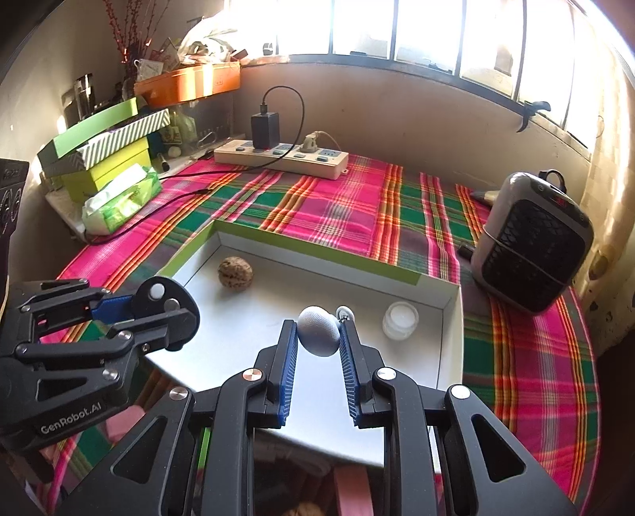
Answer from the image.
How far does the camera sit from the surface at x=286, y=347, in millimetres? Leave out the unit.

95

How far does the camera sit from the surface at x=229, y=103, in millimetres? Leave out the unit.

498

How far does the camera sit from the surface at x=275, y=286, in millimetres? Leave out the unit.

217

